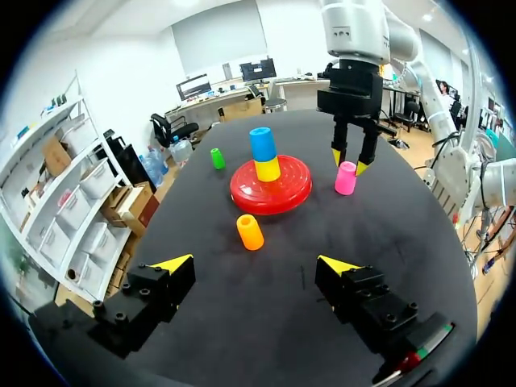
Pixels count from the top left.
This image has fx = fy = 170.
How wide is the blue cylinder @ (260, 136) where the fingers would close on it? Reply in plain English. About 4 cm across.
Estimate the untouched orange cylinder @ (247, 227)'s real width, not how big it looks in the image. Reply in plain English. Around 3 cm, I'd say.
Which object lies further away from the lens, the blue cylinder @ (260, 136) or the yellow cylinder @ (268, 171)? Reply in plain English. The yellow cylinder, I'd say.
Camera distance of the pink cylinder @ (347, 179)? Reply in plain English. It's 29 cm away.
